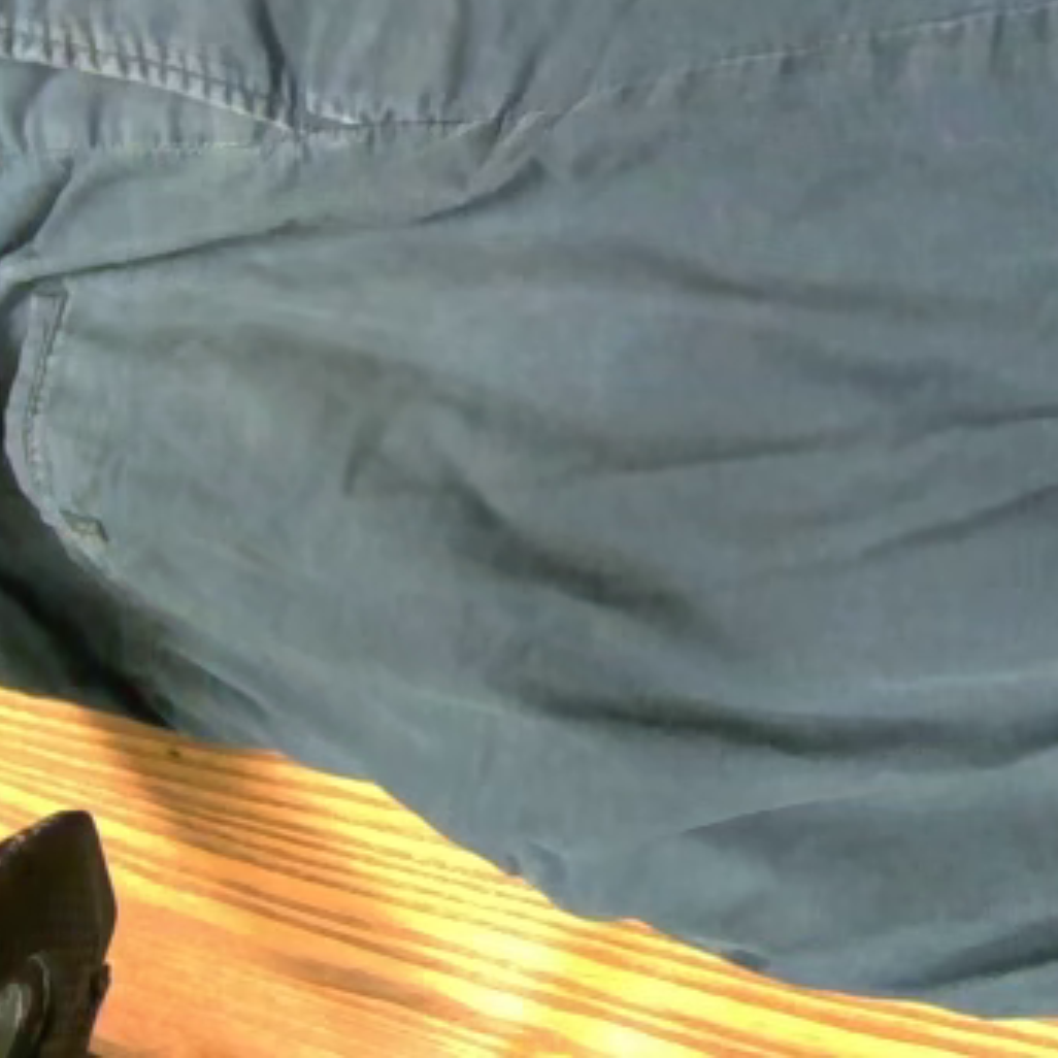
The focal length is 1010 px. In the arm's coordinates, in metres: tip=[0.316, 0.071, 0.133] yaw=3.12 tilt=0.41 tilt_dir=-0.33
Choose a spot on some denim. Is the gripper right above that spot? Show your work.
Denim: at (802, 412)
Going straight down, the gripper lands at: (863, 486)
Offset right in the image ≈ -0.013 m
Offset up in the image ≈ 0.015 m
Image right, in the arm's axes = (cos(yaw), sin(yaw)) = (cos(3.12), sin(3.12)) = (-1.000, 0.022)
Image up, in the arm's axes = (-sin(yaw), cos(yaw)) = (-0.022, -1.000)
Move = offset right × image right + offset up × image up = -0.013 × (-1.000, 0.022) + 0.015 × (-0.022, -1.000) = (0.013, -0.015) m
New position = tip + move = (0.316, 0.071) + (0.013, -0.015) = (0.329, 0.056) m
Length of the move = √(0.013² + (-0.015)²) = 0.01985 m
Lined up (within 0.02 m)? 0.01985 < 0.02, so yes
